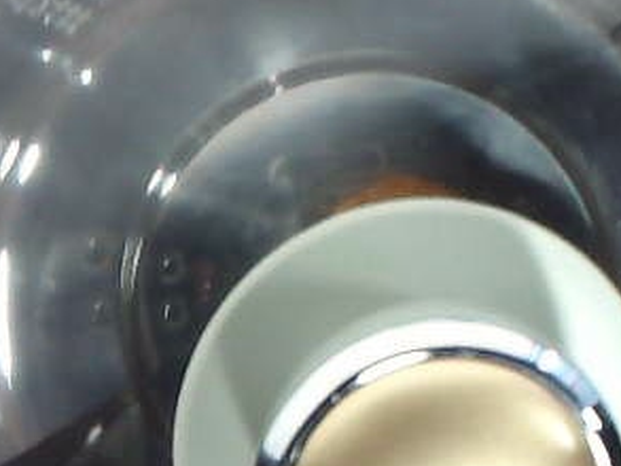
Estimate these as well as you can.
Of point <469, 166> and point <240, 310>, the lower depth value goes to point <240, 310>.
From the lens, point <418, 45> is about 10.0 in away.
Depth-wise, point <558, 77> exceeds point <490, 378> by 5.4 in.
